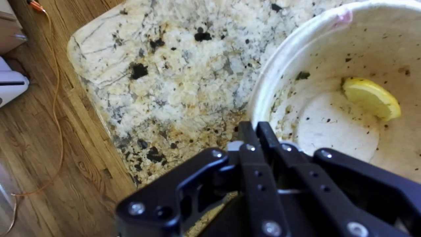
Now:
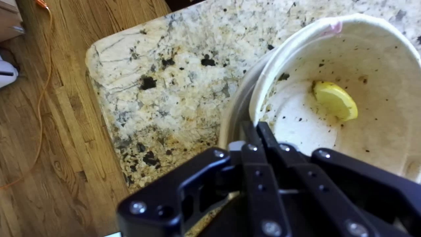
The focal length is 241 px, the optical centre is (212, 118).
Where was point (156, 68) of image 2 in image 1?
[145, 52]
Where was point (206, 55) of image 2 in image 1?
[200, 28]
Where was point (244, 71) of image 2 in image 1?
[247, 41]
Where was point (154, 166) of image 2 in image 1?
[160, 163]
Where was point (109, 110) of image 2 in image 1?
[102, 107]
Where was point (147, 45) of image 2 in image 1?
[131, 27]
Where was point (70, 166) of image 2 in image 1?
[94, 165]
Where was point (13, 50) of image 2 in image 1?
[20, 59]
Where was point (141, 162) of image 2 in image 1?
[146, 160]
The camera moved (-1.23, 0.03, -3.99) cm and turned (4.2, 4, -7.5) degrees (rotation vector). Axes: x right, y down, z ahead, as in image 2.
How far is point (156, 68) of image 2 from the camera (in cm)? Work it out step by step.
Same point in image 1: (145, 52)
Lens distortion: small
With the camera's turn undone = (145, 52) rotated by (-4.2, -4, 7.5) degrees = (136, 60)
Shift in x = 136 − 156 = -20 px
Pixels from centre = 136 − 212 = -76 px
Depth = (focal length × move right − pixels from centre × move ahead) ÷ shift = (241 × (-1.23) − (-76) × (-3.99)) ÷ (-20) = (-296.43 − 303.24) ÷ (-20) = -599.67 ÷ (-20) = 30.0 cm
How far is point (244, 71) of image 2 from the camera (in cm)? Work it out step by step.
Same point in image 1: (247, 41)
Lens distortion: small
With the camera's turn undone = (247, 41) rotated by (-4.2, -4, 7.5) degrees = (238, 65)
Shift in x = 238 − 244 = -6 px, too small to triangulate
Depth by eye ≈ 29.1 cm
